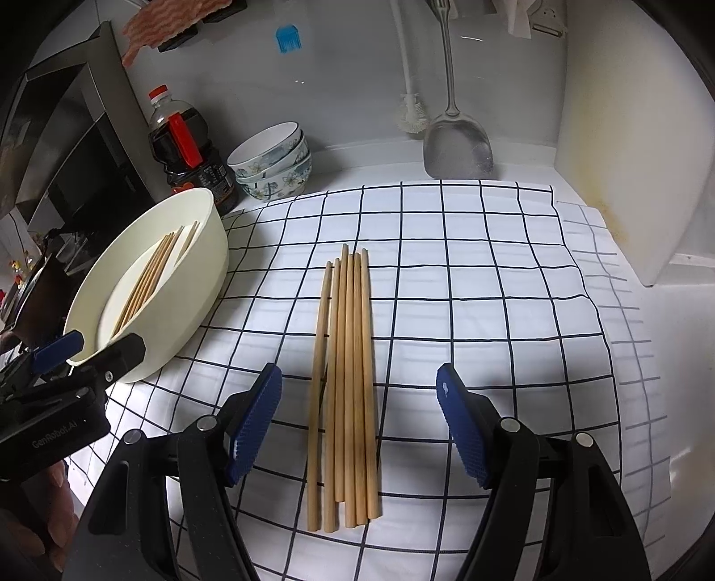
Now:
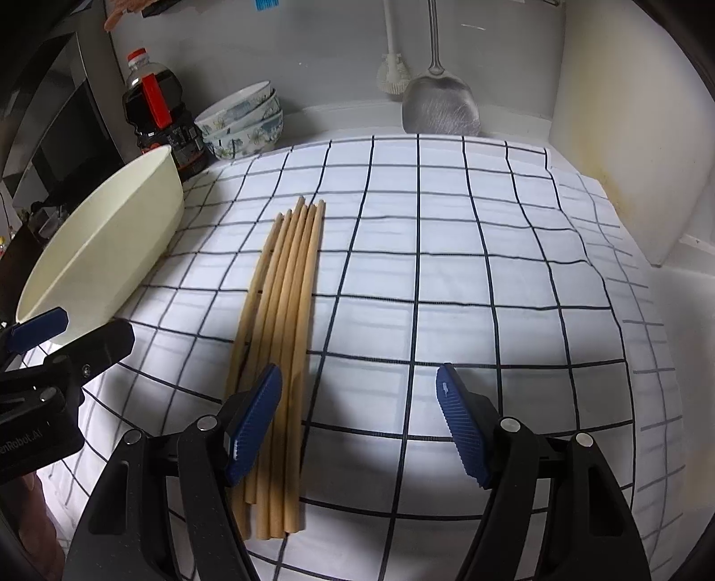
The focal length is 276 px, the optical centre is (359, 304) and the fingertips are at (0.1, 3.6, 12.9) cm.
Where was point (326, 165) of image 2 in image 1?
[362, 212]
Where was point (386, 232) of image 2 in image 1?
[423, 280]
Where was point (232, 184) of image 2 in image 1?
[273, 228]
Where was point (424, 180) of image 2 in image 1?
[449, 226]
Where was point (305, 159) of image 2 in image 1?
[341, 205]
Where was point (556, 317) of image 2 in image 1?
[557, 345]
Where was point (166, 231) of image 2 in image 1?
[221, 274]
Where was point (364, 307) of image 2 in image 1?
[413, 346]
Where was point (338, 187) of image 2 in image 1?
[376, 235]
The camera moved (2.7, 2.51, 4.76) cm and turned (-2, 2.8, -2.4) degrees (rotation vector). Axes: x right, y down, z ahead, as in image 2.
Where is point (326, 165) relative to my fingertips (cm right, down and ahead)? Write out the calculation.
Same point in image 1: (362, 212)
Lens distortion: too large to triangulate
Depth ≈ 25.4 cm
Right of the camera ≈ -3.4 cm
Down from the camera ≈ -14.2 cm
From the fingertips = (right, down, depth) - fingertips = (-3.4, -14.2, 25.4) - (0.1, 3.6, 12.9) = (-3.5, -17.8, 12.5) cm
Between the fingers? no
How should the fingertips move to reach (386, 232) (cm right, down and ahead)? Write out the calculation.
Same point in image 1: (423, 280)
Lens distortion: small
Without the rotation = (423, 280) rotated by (2, -2.8, 2.4) degrees = (410, 273)
Disparity in y = 273 - 232 = 41 px
Pixels from centre = 273 - 304 = -31 px
Depth = (focal length · move down - pixels from centre · move ahead) / disparity = (276 · 2.51 - (-31) · 4.76) / 41 = (692.76 - (-147.56)) / 41 = 840.32 / 41 = 20.5 cm
Right of the camera ≈ 2.1 cm
Down from the camera ≈ -5.5 cm
From the fingertips = (right, down, depth) - fingertips = (2.1, -5.5, 20.5) - (0.1, 3.6, 12.9) = (2.0, -9.1, 7.6) cm
Between the fingers? no
